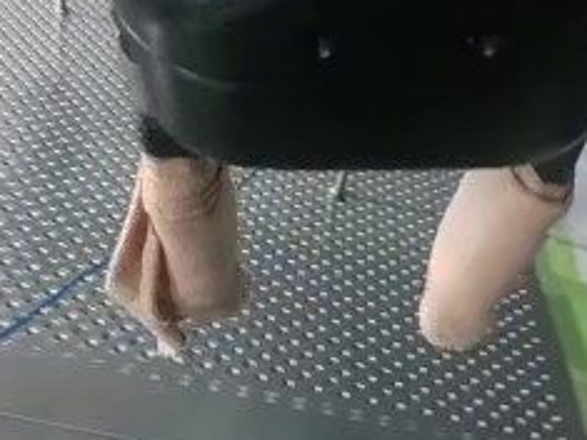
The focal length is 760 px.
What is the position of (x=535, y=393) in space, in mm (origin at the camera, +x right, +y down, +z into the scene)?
(187, 134, 583)

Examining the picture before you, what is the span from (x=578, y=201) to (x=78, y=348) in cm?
56.4

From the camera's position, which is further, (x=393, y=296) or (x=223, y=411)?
(x=393, y=296)

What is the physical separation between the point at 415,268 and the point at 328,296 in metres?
0.10

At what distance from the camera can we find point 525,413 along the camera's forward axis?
1.847 ft

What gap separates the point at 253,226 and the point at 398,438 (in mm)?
233

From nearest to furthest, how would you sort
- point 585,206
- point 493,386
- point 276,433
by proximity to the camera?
1. point 276,433
2. point 493,386
3. point 585,206

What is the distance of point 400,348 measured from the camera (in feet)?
1.93

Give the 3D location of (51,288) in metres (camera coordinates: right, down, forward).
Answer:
(-0.179, 0.051, 0.561)

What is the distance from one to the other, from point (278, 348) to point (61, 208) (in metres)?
0.22

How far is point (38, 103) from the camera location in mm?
741

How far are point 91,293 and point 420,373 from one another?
0.26m

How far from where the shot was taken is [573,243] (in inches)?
29.98

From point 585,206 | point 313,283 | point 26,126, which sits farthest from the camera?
point 585,206

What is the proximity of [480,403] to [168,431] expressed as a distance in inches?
9.15

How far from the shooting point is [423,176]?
0.79 m

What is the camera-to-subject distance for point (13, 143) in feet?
2.25

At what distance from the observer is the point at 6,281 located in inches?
21.94

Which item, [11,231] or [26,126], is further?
[26,126]

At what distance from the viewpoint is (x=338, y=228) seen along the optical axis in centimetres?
69.3

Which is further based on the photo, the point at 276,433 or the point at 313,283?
the point at 313,283

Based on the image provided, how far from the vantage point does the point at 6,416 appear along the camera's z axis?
0.47 metres

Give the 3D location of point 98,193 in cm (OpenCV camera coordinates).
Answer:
(-16.7, -2.2, 65.4)
